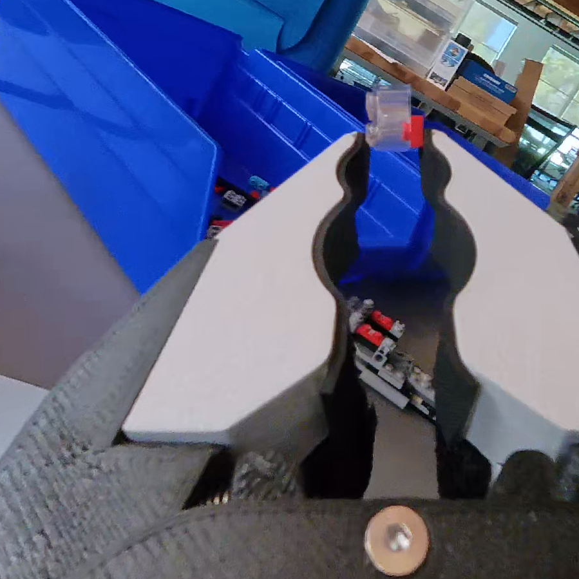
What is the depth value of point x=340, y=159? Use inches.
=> 4.5 inches
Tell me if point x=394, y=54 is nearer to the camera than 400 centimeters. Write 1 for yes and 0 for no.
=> 1
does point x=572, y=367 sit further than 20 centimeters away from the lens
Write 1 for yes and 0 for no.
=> 0
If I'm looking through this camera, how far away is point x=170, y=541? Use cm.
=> 6.0 centimeters
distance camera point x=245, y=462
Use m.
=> 0.068 meters
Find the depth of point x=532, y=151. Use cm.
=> 217.5 centimeters
